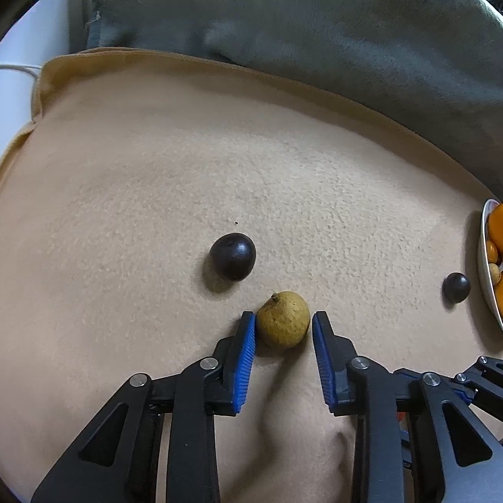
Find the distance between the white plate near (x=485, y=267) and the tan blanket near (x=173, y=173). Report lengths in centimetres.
28.2 cm.

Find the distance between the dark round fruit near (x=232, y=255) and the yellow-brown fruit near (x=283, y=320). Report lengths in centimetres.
3.9 cm.

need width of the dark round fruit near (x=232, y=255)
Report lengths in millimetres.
23 mm.

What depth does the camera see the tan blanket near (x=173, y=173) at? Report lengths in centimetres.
12.9 cm.

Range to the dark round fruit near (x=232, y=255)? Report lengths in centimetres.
11.0 cm.

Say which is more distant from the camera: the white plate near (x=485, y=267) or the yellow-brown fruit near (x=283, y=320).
The white plate.

